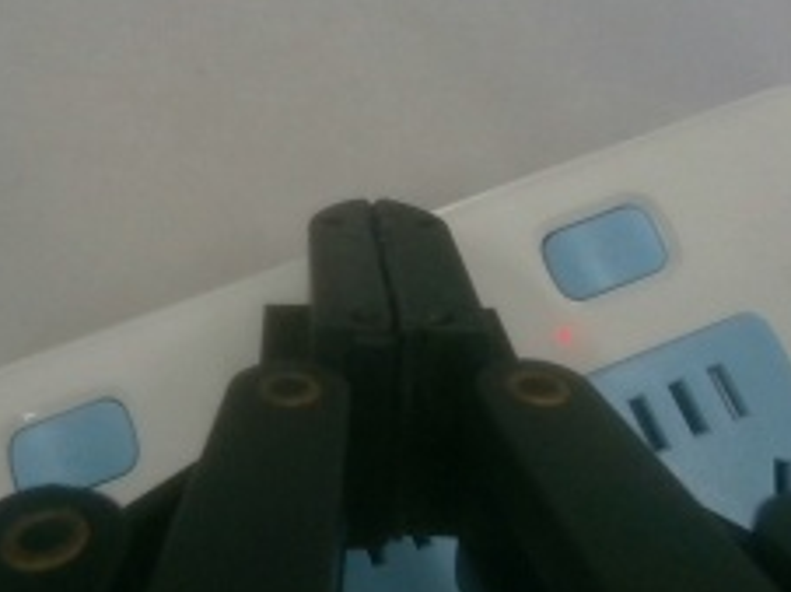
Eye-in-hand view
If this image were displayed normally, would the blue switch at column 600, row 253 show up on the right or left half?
right
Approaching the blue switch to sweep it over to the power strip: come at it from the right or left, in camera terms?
left
